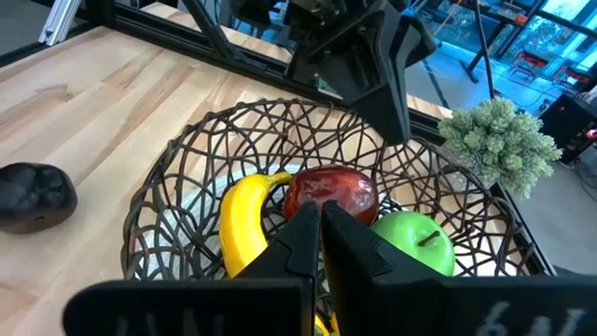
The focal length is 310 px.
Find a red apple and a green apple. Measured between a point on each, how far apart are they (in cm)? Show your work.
Red apple: pixel (339, 183), depth ≈ 26.2 cm
Green apple: pixel (411, 231), depth ≈ 26.9 cm
Gap across the image ≈ 7.9 cm
Depth gap = 26.9 - 26.2 = 0.7 cm
Distance = sqrt(gap across the image^2 + depth gap^2) = sqrt(7.9^2 + 0.7^2) = 7.9 cm
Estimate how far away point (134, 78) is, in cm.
44.4
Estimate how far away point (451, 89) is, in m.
3.293
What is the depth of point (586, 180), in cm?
263.6
